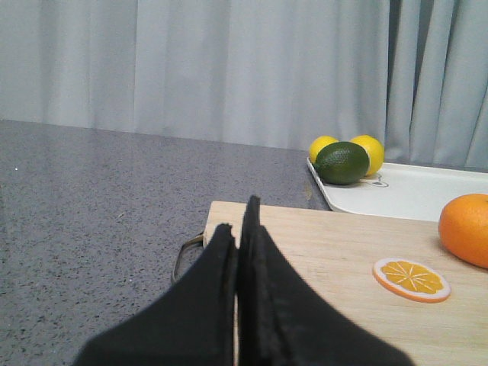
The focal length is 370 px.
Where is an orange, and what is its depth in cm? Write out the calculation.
Position in the image: (463, 221)
Endpoints: (463, 195), (463, 259)
Span in pixels = 259 - 195 = 64 px
Real span ≈ 6.0 cm
Distance from the camera = focal length × real span / span in pixels = 370 × 6.0 / 64 = 34.7 cm
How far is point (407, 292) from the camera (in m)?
0.280
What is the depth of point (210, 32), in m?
0.714
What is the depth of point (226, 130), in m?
0.776
